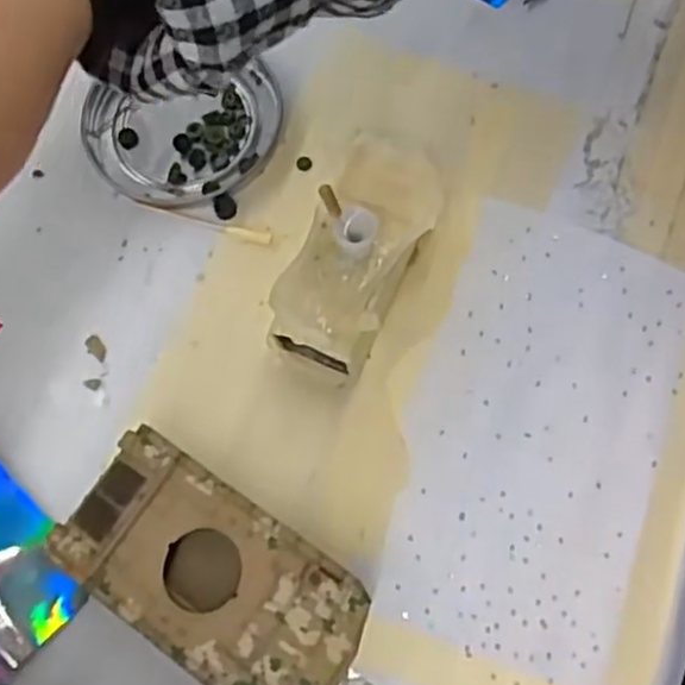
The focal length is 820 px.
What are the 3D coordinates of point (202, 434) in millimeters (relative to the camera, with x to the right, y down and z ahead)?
(-50, 32, 298)

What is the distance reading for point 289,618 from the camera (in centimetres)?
26.1

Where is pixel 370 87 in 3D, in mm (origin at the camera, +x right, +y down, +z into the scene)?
(12, -105, 330)

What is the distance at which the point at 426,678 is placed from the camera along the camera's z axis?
0.276 meters

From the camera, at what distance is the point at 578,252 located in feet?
1.020

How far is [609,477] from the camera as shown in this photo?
28.8 cm

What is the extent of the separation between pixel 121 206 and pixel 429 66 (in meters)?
0.139

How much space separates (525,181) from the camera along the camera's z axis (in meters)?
0.322

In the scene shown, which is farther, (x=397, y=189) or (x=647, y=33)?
(x=647, y=33)

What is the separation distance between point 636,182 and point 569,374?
0.275ft

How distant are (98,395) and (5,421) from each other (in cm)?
3.3

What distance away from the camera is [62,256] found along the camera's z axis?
0.320 m

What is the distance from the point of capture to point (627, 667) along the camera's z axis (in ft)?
0.901

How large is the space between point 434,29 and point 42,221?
18.0 cm

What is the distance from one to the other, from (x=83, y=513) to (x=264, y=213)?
12.8 cm

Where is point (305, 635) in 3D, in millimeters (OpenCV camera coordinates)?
(-11, 88, 261)

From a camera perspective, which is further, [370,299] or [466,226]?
[466,226]

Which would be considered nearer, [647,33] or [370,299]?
[370,299]

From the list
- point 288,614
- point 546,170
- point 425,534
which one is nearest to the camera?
point 288,614

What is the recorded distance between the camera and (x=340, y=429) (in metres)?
0.297

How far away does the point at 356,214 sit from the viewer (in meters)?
0.266

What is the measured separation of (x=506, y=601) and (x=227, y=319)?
0.138m

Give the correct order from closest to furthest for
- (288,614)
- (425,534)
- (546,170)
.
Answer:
1. (288,614)
2. (425,534)
3. (546,170)
